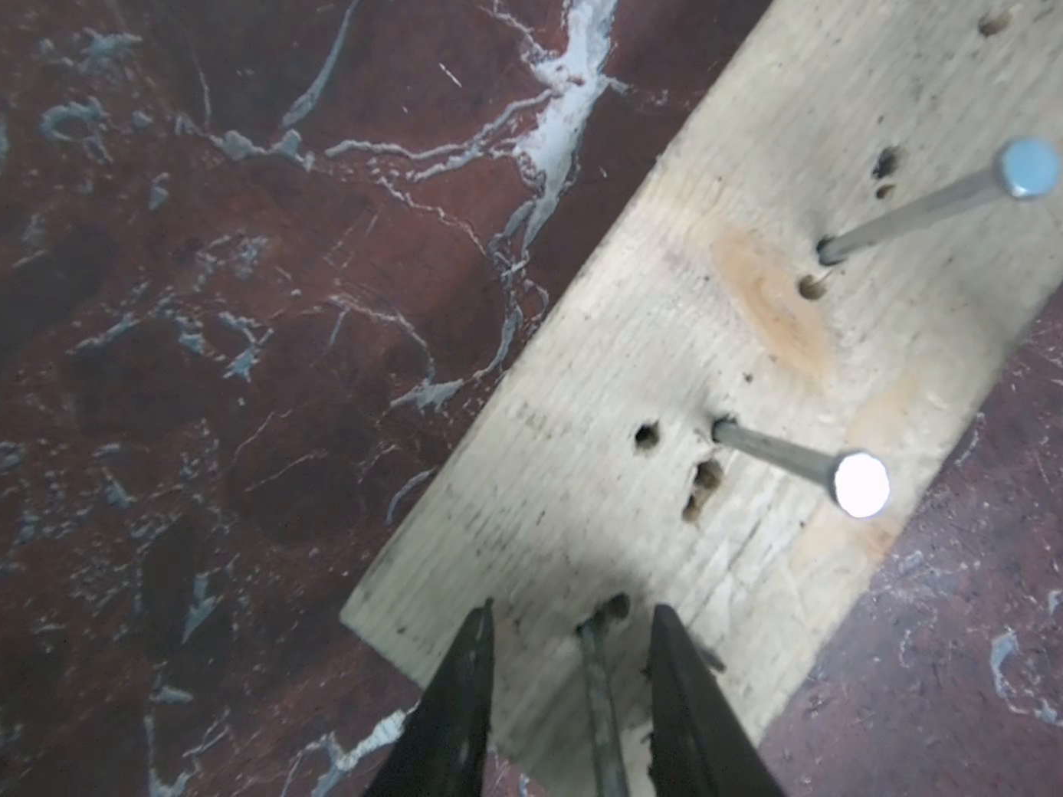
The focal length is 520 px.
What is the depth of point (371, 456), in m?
0.138
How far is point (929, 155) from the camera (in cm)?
10.6
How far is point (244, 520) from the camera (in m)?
0.136
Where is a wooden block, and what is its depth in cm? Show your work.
Position in the image: (968, 19)
Endpoints: (624, 213), (952, 445)
Span in the image = sqrt((952 - 624)^2 + (445 - 213)^2) = 402 px
Physical span ≈ 7.8 cm
Distance = focal length * physical span / span in the image = 520 * 7.8 / 402 = 10.1 cm
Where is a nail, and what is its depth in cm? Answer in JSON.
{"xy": [1025, 172], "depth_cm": 6.0}
